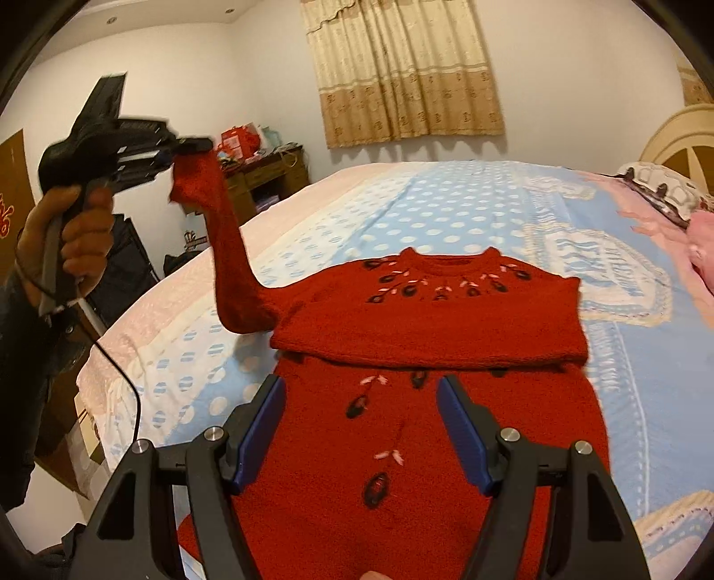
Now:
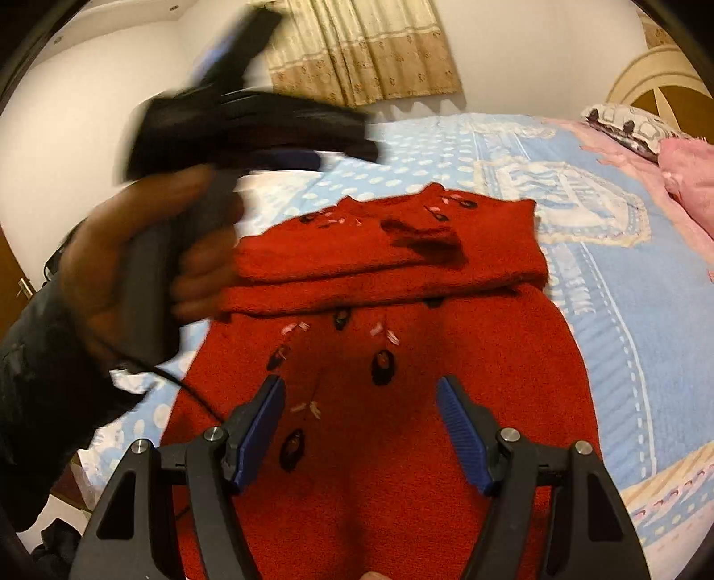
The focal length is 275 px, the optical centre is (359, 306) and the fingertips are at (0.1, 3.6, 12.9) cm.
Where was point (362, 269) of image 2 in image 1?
[435, 332]
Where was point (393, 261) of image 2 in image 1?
[460, 326]
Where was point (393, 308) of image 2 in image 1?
[463, 373]
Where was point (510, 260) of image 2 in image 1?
[558, 340]
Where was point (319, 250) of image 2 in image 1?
[390, 304]
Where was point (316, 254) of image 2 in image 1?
[388, 309]
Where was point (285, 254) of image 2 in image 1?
[353, 301]
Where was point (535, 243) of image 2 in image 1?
[578, 323]
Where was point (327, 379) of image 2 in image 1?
[407, 432]
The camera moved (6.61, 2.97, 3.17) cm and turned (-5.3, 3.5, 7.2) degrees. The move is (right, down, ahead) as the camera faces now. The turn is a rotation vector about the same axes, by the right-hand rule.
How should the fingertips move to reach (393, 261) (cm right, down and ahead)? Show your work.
Same point in image 1: (460, 326)
Lens distortion: too large to triangulate
Depth ≈ 26.6 cm
Right of the camera = (x - centre x) * depth / focal length = (393 - 359) * 26.6 / 275 = 3.3 cm
Down from the camera = (y - centre y) * depth / focal length = (261 - 306) * 26.6 / 275 = -4.4 cm
From the fingertips = (right, down, depth) - fingertips = (3.3, -4.4, 26.6) - (0.1, 3.6, 12.9) = (3.2, -8.0, 13.7) cm
Between the fingers? no
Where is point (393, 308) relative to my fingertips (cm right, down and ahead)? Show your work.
Same point in image 1: (463, 373)
Lens distortion: too large to triangulate
Depth ≈ 23.6 cm
Right of the camera = (x - centre x) * depth / focal length = (393 - 359) * 23.6 / 275 = 2.9 cm
Down from the camera = (y - centre y) * depth / focal length = (308 - 306) * 23.6 / 275 = 0.2 cm
From the fingertips = (right, down, depth) - fingertips = (2.9, 0.2, 23.6) - (0.1, 3.6, 12.9) = (2.8, -3.4, 10.7) cm
Between the fingers? no
